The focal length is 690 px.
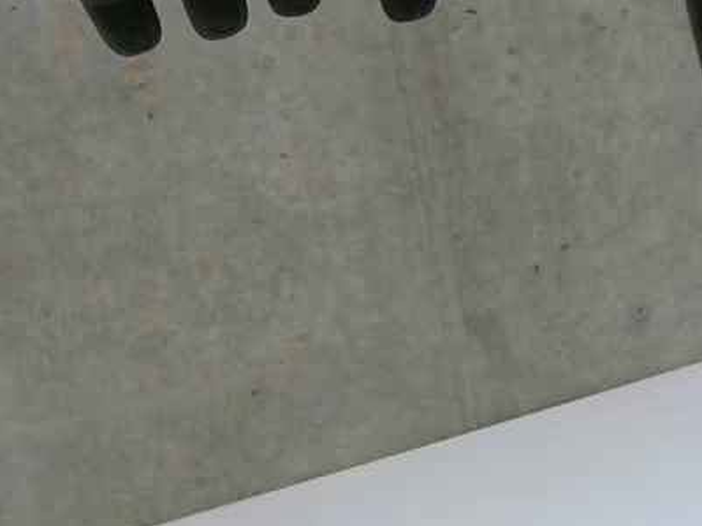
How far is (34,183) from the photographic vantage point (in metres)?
0.64

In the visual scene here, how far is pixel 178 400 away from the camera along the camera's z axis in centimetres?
67.7

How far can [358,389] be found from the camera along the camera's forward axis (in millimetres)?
705

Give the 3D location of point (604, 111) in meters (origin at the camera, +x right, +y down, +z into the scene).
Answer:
(0.271, -0.162, 0.709)

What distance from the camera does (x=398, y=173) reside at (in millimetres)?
682

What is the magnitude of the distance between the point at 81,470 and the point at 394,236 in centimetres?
36.4

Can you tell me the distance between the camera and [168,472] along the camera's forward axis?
0.69 metres

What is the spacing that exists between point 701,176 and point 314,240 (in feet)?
1.44

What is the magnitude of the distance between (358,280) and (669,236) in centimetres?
35.5

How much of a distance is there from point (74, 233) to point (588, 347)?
529mm

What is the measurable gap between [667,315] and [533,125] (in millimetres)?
270

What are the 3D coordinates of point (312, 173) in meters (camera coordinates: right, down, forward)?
(-0.036, -0.087, 0.669)

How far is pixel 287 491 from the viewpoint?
69.2 cm

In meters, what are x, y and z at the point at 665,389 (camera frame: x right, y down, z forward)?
(0.337, 0.136, 0.714)

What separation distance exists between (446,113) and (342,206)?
14.0 cm

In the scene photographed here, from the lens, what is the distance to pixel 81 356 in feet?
2.16

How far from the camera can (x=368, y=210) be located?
682 mm

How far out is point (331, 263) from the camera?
683mm
